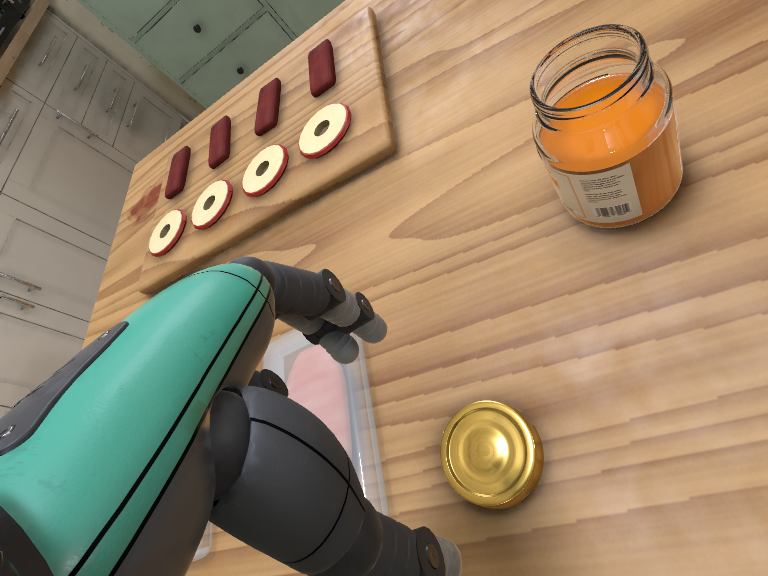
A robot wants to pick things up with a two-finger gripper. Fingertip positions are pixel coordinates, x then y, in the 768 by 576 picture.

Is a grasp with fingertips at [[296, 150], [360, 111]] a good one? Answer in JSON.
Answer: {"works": true}

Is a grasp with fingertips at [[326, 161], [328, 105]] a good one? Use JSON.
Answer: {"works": true}

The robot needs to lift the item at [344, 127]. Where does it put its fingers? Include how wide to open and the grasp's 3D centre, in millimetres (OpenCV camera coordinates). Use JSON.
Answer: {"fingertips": [[298, 163], [355, 102]], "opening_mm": 90, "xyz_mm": [-62, -168, 500]}

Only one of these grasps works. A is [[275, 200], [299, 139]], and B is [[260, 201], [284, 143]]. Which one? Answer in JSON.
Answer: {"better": "B", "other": "slips"}

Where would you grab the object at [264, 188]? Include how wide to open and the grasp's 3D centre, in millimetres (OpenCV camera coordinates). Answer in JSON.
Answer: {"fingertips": [[243, 202], [291, 142]], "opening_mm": 90, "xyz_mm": [-136, -135, 536]}

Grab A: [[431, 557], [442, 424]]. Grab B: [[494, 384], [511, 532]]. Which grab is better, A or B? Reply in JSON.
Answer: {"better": "B", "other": "slips"}

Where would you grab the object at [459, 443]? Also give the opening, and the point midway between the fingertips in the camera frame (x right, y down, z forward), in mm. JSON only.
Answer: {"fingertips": [[472, 523], [511, 389]], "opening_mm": 81, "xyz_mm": [65, 100, 276]}

